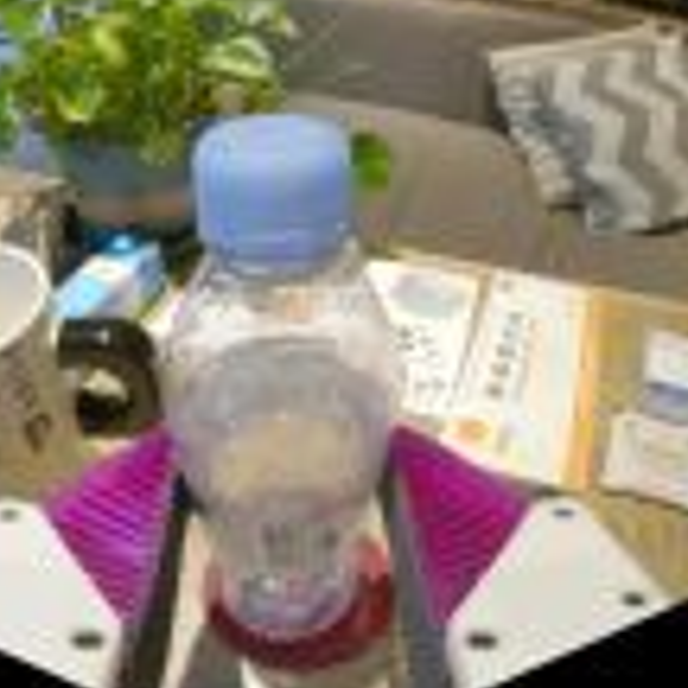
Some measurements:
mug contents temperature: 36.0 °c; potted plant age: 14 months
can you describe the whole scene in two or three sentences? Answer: a gripper with purple fingers is around a clear bottle with a blue cap, which stands on a round red base. a mug with a black handle, some printed cards and a leafy potted plant are around it on the table. behind them is a grey sofa with a zigzag patterned cushion.
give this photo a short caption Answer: clear bottle on a sunny table
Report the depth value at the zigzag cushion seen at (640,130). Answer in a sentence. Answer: It's about 87.8cm away.
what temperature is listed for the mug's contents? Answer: the mug's contents are listed at 36.0 °c.
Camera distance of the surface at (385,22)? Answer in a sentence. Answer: It's about 116.2cm away.
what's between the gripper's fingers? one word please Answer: bottle
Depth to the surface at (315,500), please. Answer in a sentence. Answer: It's 12.0cm away.
